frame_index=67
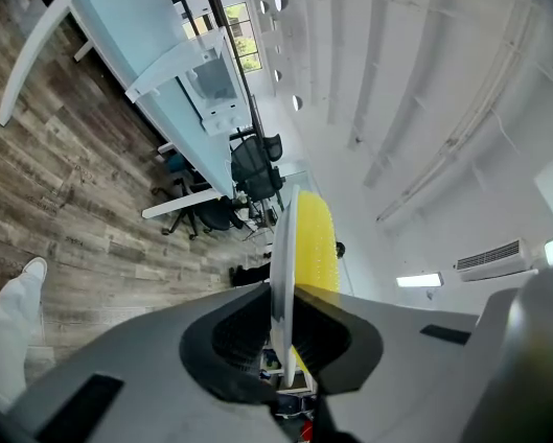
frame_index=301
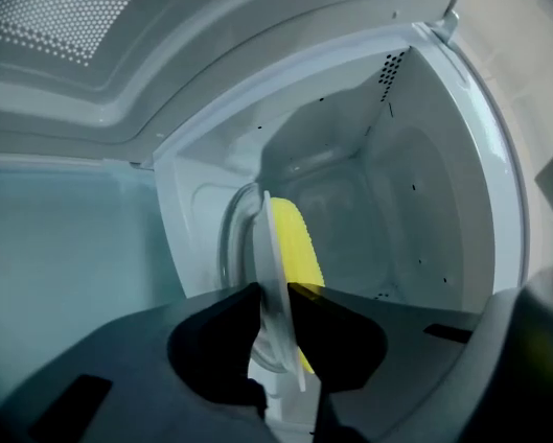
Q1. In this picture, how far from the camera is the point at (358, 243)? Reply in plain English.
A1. That's 0.28 meters.

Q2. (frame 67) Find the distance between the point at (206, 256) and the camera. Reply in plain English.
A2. 1.83 meters, roughly.

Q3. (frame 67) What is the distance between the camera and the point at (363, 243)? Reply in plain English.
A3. 3.94 meters or so.

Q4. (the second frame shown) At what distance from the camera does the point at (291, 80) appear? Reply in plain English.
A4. Looks like 0.07 meters.

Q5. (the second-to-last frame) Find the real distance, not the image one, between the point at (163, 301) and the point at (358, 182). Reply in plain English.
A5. It's about 5.20 meters.

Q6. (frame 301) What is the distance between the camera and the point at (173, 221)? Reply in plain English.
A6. 0.10 meters or so.

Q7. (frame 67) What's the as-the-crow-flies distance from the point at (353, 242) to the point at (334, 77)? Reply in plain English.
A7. It comes to 4.91 meters.

